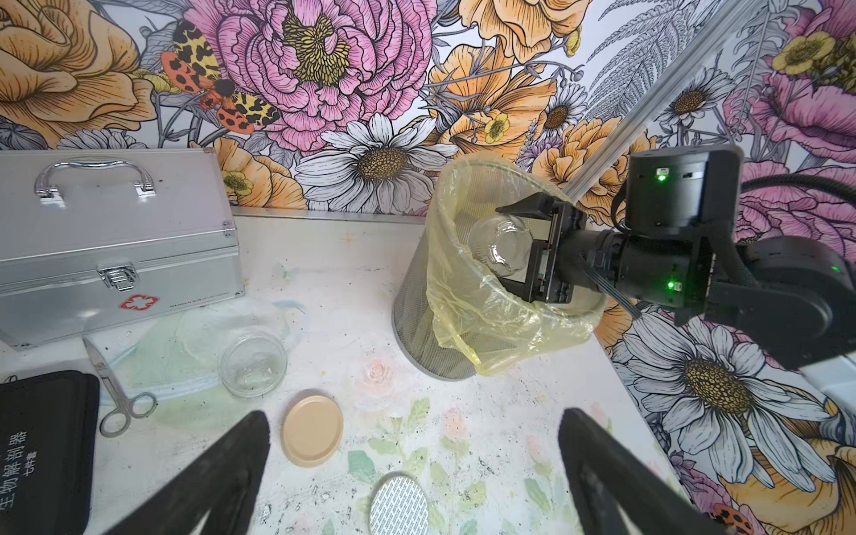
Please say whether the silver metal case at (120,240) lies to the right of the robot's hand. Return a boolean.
False
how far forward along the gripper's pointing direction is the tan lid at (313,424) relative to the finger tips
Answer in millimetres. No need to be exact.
212
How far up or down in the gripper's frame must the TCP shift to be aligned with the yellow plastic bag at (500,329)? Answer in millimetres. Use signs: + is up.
-111
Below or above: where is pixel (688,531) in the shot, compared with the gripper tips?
Below
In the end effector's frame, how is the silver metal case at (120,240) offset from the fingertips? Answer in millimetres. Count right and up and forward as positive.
[-328, -44, 241]
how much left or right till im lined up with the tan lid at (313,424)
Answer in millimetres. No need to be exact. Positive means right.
-146
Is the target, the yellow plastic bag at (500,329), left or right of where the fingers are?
right
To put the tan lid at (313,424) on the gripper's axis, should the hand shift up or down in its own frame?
down
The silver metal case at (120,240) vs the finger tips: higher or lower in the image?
Higher
